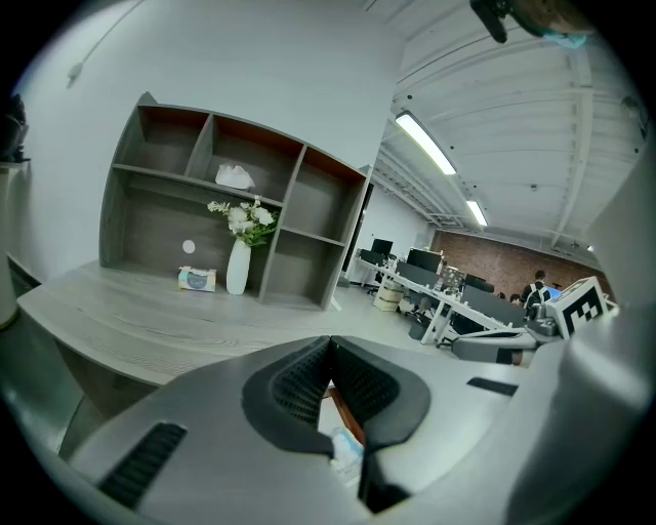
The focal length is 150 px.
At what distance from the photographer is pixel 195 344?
0.237 m

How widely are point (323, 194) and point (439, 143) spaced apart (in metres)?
2.474

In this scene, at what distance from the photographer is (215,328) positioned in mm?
305

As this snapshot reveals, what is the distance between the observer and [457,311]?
159.7cm

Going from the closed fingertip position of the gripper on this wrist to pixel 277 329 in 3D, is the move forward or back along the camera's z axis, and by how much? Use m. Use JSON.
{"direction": "forward", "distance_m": 0.286}

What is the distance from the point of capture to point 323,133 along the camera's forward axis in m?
0.523

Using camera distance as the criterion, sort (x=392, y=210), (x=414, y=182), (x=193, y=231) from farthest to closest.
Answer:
(x=392, y=210) > (x=414, y=182) > (x=193, y=231)

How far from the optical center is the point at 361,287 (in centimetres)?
408.8

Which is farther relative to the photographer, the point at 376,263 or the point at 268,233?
the point at 376,263

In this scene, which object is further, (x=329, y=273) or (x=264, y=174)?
(x=329, y=273)

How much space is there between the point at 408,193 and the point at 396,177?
74.7cm

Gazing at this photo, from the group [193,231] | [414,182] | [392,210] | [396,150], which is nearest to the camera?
[193,231]

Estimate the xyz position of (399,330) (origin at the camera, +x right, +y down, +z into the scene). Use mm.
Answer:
(1106, 1060, 2219)

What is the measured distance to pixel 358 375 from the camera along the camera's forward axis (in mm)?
73

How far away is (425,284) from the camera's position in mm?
2119

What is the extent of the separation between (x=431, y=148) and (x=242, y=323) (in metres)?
2.357

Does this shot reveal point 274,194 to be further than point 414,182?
No

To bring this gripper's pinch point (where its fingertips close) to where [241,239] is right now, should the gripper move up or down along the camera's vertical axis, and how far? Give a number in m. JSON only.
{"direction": "up", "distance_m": 0.130}

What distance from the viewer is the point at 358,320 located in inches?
87.72

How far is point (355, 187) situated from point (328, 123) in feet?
1.000

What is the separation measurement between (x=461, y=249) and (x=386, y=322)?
13.195 feet

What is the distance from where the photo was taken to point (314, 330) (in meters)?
0.449

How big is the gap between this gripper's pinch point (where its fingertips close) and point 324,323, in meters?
0.425

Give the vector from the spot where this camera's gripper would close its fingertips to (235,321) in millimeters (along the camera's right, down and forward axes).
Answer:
(-257, 100, 250)

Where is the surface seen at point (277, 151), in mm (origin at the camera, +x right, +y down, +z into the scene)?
(-186, -405, 470)

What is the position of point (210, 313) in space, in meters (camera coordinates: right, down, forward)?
(-0.317, 0.133, 0.346)

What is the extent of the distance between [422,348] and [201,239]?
2.596m
